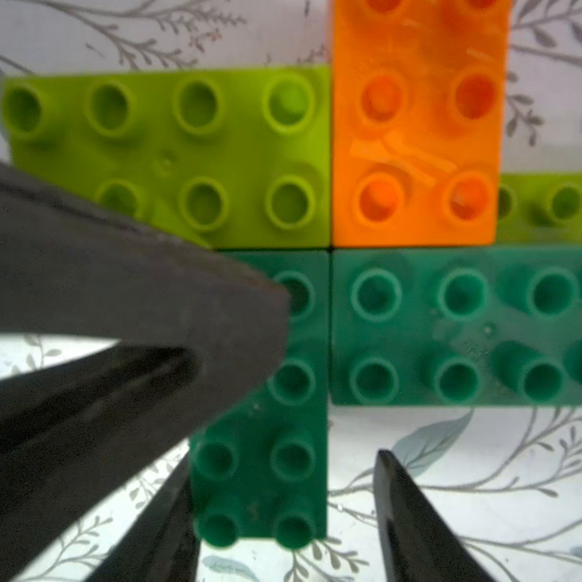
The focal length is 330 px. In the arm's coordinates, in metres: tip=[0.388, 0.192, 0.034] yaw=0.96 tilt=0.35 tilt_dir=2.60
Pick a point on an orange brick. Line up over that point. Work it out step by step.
Orange brick: at (417, 53)
Where the gripper would land: (291, 470)
Error right in the image ≈ 0.026 m
Error up in the image ≈ 0.099 m
Image right, in the arm's axes = (cos(yaw), sin(yaw)) = (cos(0.96), sin(0.96)) = (0.574, 0.819)
Image up, in the arm's axes = (-sin(yaw), cos(yaw)) = (-0.819, 0.574)
Move = error right × image right + error up × image up = 0.026 × (0.574, 0.819) + 0.099 × (-0.819, 0.574) = (-0.066, 0.078) m
New position = tip + move = (0.388, 0.192) + (-0.066, 0.078) = (0.322, 0.270) m
Length of the move = √((-0.066)² + 0.078²) = 0.102 m
Lined up to begin with (within 0.02 m)? 0.102 ≥ 0.02, so no
